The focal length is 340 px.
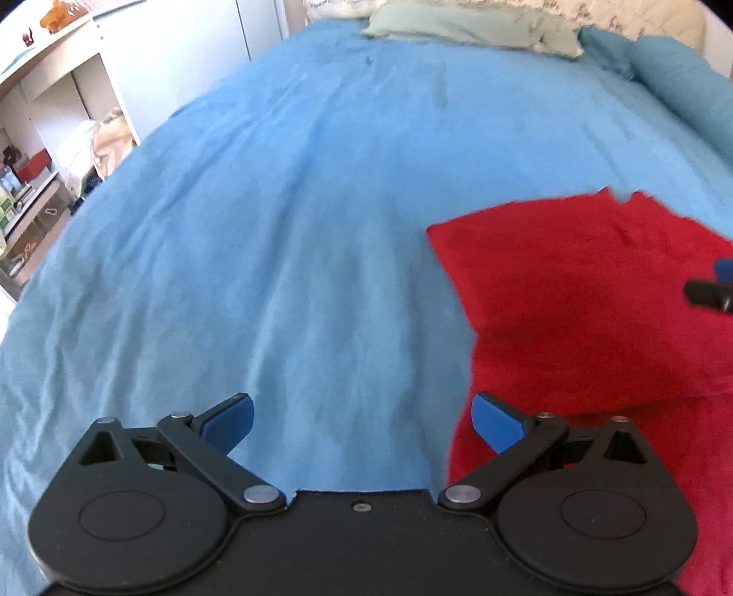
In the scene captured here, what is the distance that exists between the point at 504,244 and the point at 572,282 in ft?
0.19

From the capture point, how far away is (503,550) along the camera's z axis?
0.144 feet

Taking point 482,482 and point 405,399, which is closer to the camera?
point 482,482

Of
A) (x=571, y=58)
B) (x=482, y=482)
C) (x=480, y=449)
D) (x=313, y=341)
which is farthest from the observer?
(x=571, y=58)

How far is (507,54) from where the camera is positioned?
0.62 meters

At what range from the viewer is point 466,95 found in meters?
0.42

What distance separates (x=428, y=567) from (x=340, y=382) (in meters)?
0.15

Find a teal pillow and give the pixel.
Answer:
(678,78)

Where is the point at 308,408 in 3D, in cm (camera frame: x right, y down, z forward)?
(-3.1, 5.1, 18.0)

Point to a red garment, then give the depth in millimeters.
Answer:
[596, 312], 190 millimeters

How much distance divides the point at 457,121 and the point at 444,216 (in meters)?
0.20

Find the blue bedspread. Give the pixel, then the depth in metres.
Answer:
(297, 220), 0.268 metres

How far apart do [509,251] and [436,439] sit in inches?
5.72

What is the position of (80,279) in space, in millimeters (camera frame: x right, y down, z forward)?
(-273, -34, 241)

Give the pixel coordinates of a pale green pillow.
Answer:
(471, 25)

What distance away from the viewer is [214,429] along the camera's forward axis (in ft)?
0.33

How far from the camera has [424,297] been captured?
21.7 centimetres

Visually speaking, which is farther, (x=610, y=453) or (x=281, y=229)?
(x=281, y=229)

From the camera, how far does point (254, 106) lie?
0.43 meters

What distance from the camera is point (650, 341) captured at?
0.17 metres

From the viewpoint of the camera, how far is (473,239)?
239mm
